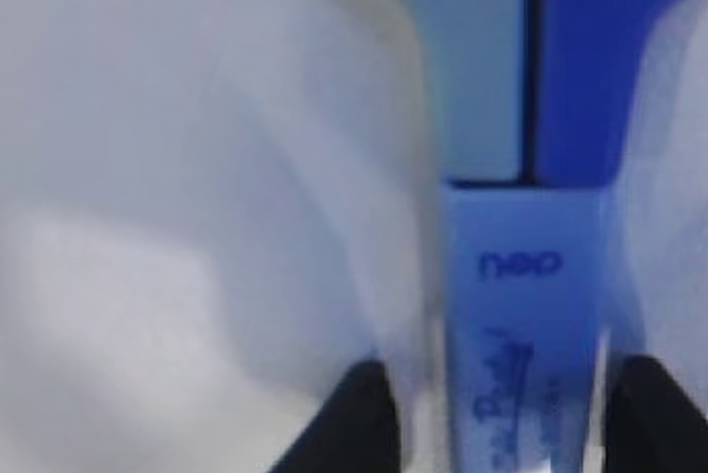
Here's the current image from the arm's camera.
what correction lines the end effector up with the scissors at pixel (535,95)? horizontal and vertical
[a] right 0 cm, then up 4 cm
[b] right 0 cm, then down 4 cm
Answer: a
